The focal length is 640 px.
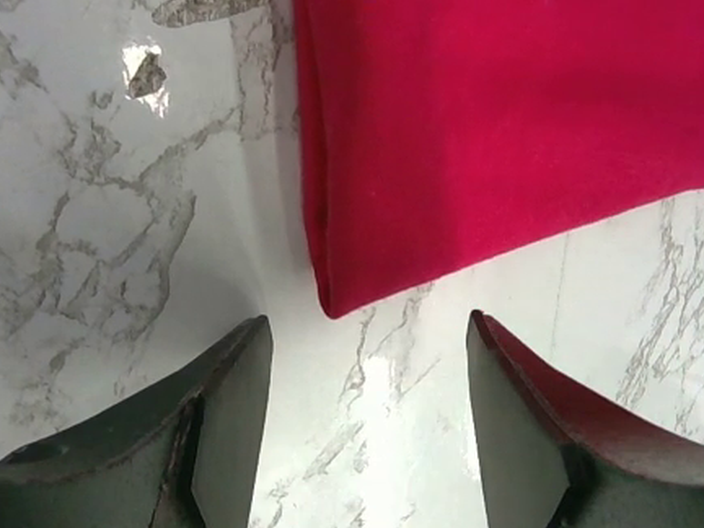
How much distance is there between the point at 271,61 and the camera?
0.427 feet

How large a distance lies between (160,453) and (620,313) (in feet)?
0.698

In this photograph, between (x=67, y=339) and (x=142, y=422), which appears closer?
(x=142, y=422)

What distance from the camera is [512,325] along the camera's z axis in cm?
20.9

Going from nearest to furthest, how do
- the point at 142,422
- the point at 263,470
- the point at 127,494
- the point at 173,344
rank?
the point at 127,494, the point at 142,422, the point at 173,344, the point at 263,470

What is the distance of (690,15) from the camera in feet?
0.583

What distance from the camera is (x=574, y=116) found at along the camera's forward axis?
16.4cm

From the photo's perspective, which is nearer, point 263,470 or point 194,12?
point 194,12

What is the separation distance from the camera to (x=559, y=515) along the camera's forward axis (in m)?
0.076

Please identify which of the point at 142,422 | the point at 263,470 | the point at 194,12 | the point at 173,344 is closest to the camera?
the point at 142,422

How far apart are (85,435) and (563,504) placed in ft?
0.194

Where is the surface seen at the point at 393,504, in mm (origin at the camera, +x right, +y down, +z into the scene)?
(13, 78, 208)

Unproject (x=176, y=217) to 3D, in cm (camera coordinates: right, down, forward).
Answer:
(-3.6, -1.0, 13.1)

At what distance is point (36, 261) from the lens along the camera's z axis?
4.70 inches

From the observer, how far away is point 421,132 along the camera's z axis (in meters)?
0.143

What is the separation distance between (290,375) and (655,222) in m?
0.156

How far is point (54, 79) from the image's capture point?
11.0 cm

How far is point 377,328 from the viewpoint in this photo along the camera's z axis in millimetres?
175

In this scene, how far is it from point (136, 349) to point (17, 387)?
0.023 meters

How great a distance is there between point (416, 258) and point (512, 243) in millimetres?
34

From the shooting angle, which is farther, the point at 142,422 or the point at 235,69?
the point at 235,69

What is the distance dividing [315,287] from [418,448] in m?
0.077

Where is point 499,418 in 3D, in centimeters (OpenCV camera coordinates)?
(2.6, 2.7, 11.2)
